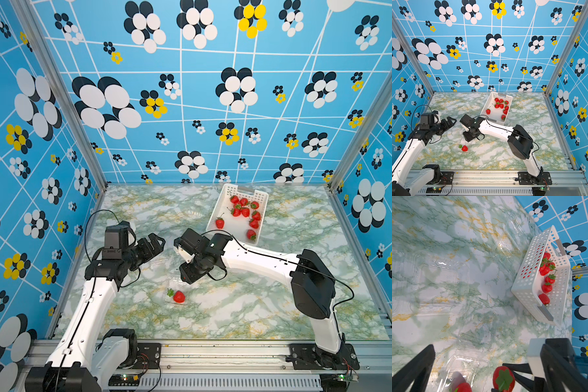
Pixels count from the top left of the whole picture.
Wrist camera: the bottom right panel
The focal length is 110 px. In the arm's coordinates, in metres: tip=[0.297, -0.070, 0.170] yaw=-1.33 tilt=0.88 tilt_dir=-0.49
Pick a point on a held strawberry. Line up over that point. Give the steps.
Held strawberry: at (503, 381)
Going straight down, the gripper lands at: (435, 325)
Offset right in the image ≈ 0.086 m
Offset up in the image ≈ -0.080 m
Image right, in the arm's axes = (cos(yaw), sin(yaw)) = (cos(-1.33), sin(-1.33)) = (0.238, -0.971)
Image up, in the arm's axes = (-sin(yaw), cos(yaw)) = (0.971, 0.238)
Move = offset right × image right + offset up × image up = 0.086 × (0.238, -0.971) + (-0.080) × (0.971, 0.238) = (-0.057, -0.103) m
New position = tip + move = (0.297, -0.070) + (-0.057, -0.103) = (0.240, -0.173) m
Distance to move = √((-0.057)² + (-0.103)²) = 0.118 m
Lined up before moving (within 0.02 m)? 0.118 ≥ 0.02, so no
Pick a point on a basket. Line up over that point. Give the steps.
Basket: at (525, 284)
Going straight down, the gripper lands at: (435, 325)
Offset right in the image ≈ 0.220 m
Offset up in the image ≈ 0.092 m
Image right, in the arm's axes = (cos(yaw), sin(yaw)) = (cos(-1.33), sin(-1.33)) = (0.238, -0.971)
Image up, in the arm's axes = (-sin(yaw), cos(yaw)) = (0.971, 0.238)
Move = offset right × image right + offset up × image up = 0.220 × (0.238, -0.971) + 0.092 × (0.971, 0.238) = (0.142, -0.192) m
New position = tip + move = (0.297, -0.070) + (0.142, -0.192) = (0.439, -0.262) m
Distance to move = √(0.142² + (-0.192)²) = 0.239 m
Lined up before moving (within 0.02 m)? 0.239 ≥ 0.02, so no
